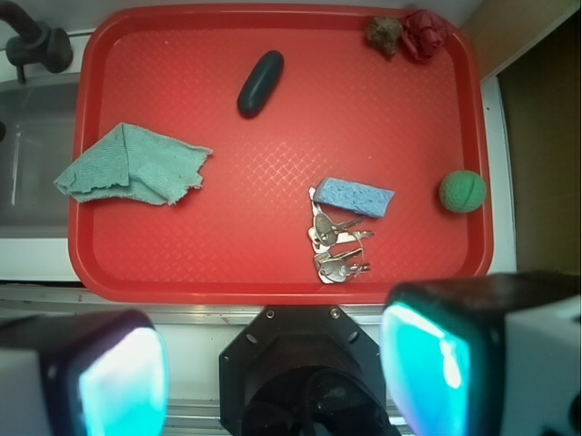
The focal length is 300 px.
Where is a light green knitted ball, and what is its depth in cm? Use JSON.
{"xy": [462, 190], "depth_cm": 26.1}
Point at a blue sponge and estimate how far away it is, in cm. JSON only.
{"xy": [354, 194], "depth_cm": 27.0}
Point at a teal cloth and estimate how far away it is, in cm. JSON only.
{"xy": [132, 166], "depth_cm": 27.5}
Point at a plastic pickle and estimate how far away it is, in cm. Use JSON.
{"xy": [261, 82], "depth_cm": 27.8}
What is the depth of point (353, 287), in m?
0.271
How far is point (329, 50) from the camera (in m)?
0.298
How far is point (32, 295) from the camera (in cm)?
28.4
